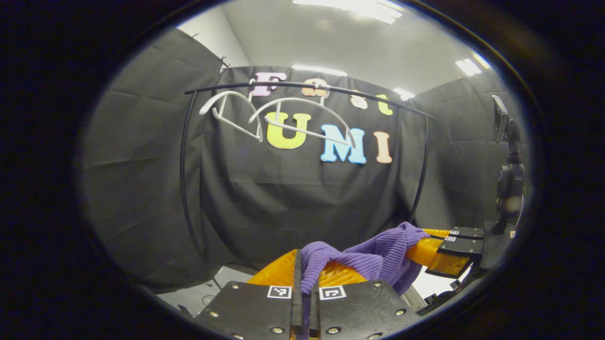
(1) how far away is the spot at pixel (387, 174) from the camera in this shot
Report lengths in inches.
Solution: 41 in
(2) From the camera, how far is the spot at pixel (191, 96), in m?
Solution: 0.73 m
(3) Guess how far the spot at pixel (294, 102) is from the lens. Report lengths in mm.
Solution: 1032 mm
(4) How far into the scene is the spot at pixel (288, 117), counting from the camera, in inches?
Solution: 40 in
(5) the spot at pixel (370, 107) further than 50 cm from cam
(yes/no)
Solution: yes
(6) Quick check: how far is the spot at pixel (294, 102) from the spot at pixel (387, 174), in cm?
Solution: 95 cm
